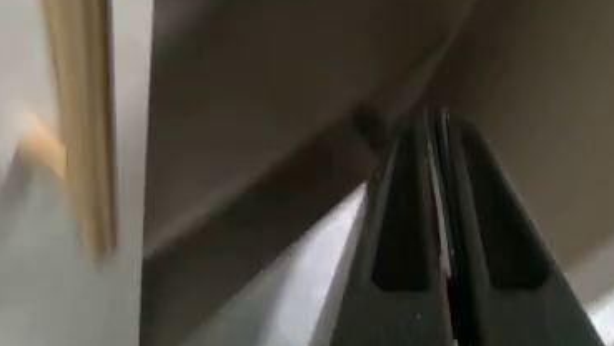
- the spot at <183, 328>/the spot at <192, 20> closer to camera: spot at <192, 20>
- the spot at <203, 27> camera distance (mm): 417
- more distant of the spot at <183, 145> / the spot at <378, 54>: spot at <378, 54>
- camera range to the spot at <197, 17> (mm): 422
